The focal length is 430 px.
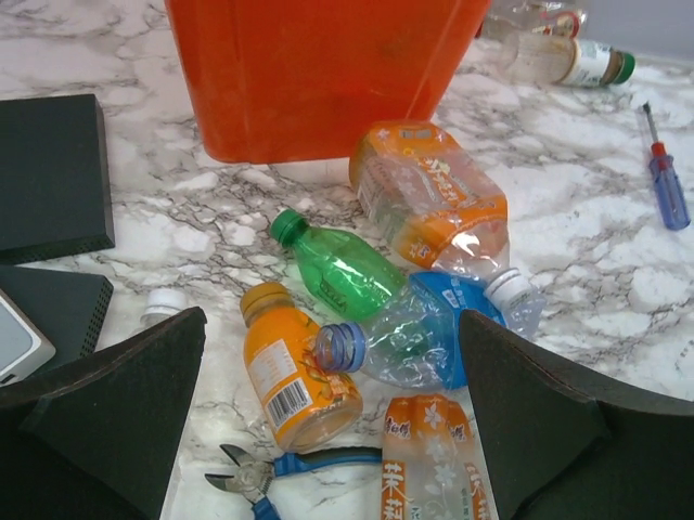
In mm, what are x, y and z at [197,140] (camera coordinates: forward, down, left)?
(426, -126, 154)

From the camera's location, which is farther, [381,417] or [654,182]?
[654,182]

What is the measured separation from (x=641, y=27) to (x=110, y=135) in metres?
0.718

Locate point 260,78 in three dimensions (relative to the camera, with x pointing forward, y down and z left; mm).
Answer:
(332, -147, 70)

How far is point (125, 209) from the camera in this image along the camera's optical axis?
379 mm

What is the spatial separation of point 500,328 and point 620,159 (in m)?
0.512

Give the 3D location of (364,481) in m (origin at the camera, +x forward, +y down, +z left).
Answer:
(0.312, 0.160, -0.011)

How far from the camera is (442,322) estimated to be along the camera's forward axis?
299 mm

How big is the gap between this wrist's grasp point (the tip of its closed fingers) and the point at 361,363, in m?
0.131

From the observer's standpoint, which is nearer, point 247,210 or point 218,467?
point 218,467

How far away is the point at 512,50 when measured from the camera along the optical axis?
0.533 meters

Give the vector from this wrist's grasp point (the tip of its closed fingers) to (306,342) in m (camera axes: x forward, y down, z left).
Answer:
(0.138, 0.033, 0.023)

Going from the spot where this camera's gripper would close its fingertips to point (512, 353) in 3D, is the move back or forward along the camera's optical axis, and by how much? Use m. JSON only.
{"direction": "back", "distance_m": 0.048}

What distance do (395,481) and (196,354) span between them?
19.6cm

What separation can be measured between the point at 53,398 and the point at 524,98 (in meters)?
0.592

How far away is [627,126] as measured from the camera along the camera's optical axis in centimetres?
54.9

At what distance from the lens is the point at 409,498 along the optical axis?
0.271 metres

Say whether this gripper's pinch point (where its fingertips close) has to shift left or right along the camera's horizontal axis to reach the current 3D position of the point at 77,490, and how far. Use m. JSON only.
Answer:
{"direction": "left", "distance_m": 0.045}

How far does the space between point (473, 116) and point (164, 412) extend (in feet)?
1.614

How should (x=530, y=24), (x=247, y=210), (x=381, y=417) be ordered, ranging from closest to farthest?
1. (x=381, y=417)
2. (x=247, y=210)
3. (x=530, y=24)

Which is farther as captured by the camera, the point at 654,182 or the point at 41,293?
the point at 654,182

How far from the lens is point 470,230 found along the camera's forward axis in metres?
0.311

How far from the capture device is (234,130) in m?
0.381

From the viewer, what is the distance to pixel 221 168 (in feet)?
1.363

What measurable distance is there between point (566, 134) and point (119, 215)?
1.666 ft

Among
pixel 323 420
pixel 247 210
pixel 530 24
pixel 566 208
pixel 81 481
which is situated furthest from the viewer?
pixel 530 24

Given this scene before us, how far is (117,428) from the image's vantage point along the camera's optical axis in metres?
0.094
